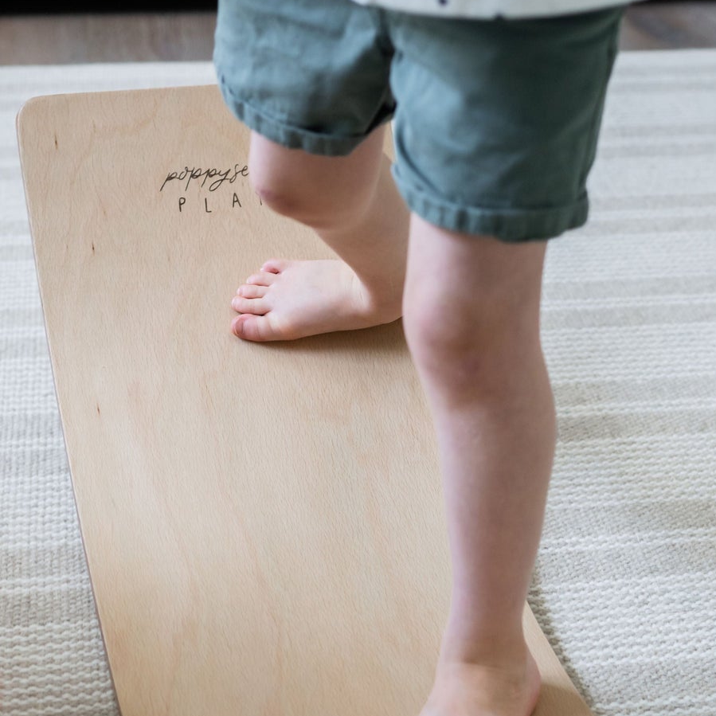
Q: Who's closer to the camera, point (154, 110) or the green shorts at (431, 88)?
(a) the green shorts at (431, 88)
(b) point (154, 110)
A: a
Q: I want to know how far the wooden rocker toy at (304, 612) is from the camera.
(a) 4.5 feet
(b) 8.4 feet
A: a
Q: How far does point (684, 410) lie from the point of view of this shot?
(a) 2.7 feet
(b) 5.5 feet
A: b
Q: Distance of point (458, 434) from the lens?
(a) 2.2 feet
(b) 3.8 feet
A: b
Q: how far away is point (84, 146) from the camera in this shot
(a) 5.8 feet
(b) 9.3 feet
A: a
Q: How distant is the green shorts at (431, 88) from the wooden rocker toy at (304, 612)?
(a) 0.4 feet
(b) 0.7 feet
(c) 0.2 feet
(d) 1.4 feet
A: d
